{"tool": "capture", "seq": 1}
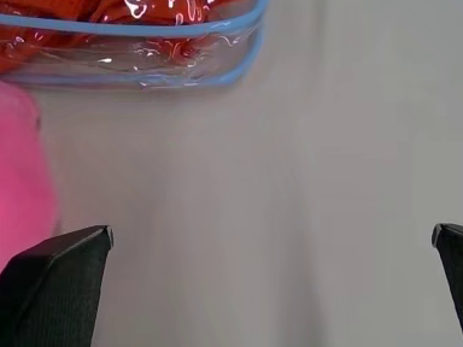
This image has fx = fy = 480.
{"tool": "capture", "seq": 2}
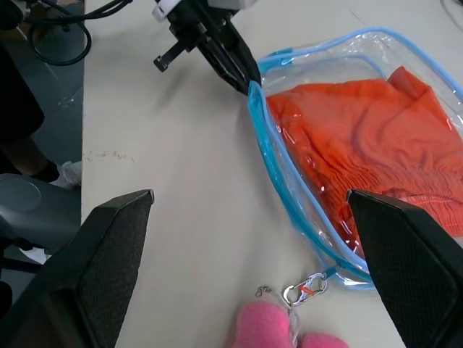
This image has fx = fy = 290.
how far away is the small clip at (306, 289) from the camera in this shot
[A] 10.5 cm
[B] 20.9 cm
[B]
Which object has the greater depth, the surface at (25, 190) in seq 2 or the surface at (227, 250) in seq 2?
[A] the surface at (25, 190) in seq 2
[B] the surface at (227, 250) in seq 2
[A]
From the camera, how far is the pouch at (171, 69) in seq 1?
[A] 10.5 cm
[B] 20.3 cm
[B]
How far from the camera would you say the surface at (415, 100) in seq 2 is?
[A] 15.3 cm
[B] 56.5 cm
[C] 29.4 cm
[C]
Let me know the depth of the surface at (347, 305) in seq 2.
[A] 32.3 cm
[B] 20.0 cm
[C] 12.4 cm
[B]
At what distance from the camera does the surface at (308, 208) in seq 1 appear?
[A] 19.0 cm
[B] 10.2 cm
[A]
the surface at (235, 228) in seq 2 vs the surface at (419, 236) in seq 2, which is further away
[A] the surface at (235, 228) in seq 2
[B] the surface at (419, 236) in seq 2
[A]
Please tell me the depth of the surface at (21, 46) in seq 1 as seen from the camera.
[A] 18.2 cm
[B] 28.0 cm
[A]
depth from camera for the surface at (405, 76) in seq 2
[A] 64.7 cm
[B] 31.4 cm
[B]
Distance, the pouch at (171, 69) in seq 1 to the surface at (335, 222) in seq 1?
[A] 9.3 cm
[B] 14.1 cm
[A]
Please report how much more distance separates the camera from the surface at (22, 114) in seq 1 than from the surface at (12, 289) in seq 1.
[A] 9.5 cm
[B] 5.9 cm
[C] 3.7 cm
[A]
